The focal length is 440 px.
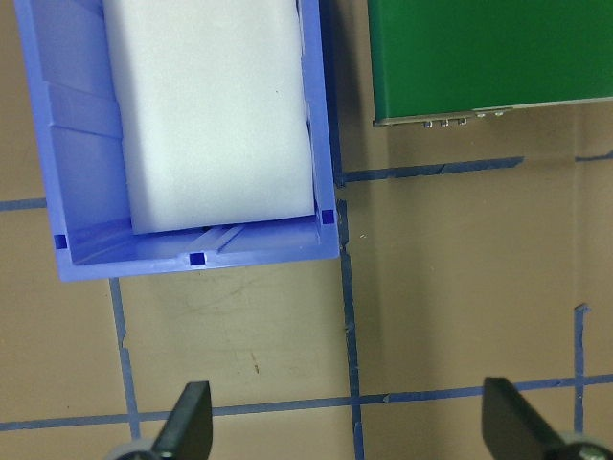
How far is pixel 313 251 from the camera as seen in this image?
0.317 meters

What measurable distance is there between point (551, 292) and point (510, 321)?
2.01 inches

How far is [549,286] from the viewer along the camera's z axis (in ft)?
1.501

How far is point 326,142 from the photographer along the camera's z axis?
1.013 ft

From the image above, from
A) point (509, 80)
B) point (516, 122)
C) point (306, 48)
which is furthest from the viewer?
point (516, 122)

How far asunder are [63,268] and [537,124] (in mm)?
437

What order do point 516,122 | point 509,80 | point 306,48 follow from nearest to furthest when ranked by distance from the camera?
point 306,48
point 509,80
point 516,122

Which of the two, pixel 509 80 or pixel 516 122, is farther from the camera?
pixel 516 122

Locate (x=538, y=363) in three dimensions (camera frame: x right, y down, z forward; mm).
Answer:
(242, 141, 470)

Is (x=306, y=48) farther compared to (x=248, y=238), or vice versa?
(x=248, y=238)

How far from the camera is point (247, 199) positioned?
1.371 feet

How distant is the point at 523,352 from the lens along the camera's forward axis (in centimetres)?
46.8

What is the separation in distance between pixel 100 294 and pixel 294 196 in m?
0.234

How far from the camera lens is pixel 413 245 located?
453 mm

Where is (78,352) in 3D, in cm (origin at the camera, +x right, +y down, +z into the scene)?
(-24.9, 13.1, 47.5)

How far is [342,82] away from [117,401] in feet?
1.352

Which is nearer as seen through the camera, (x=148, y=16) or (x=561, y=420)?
(x=148, y=16)

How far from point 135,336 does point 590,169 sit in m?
0.497

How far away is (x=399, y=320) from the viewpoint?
46.5 cm

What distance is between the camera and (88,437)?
1.607 ft

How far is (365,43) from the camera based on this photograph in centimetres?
42.6

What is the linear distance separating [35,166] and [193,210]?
0.577 feet

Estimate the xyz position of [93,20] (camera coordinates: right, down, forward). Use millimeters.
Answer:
(-187, -181, 382)
